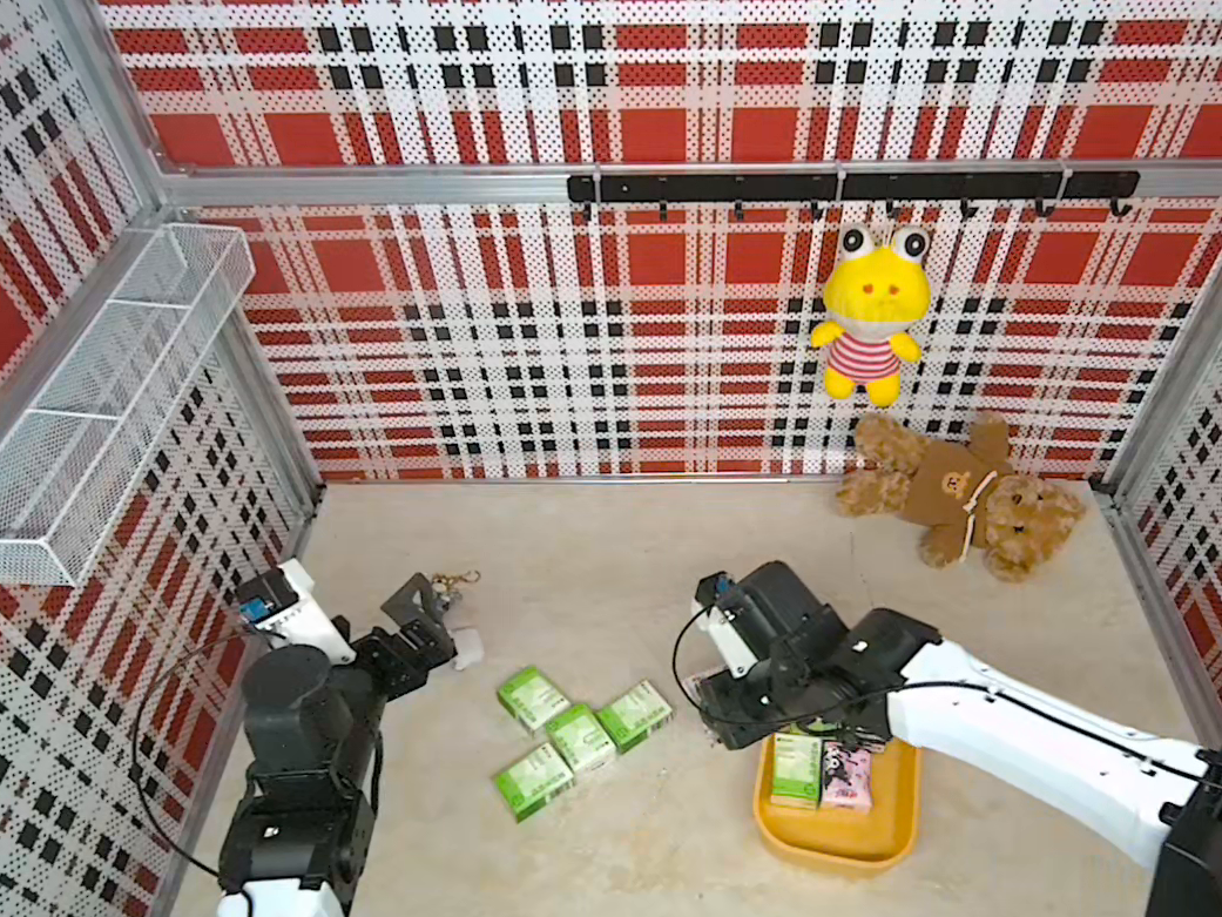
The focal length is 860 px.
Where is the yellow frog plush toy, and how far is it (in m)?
(866, 343), 1.003 m
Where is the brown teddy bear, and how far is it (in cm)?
(967, 499), 111.3 cm
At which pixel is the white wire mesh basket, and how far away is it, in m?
(48, 500), 0.704 m
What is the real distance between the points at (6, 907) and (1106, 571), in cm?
123.6
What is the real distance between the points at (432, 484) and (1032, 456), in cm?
87.9
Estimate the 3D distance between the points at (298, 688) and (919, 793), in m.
0.603
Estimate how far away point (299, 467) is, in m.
1.217
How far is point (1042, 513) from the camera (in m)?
1.083
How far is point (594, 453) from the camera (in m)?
1.266
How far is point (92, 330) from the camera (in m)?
0.776
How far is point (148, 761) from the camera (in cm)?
91.8
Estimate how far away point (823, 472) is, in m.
1.287
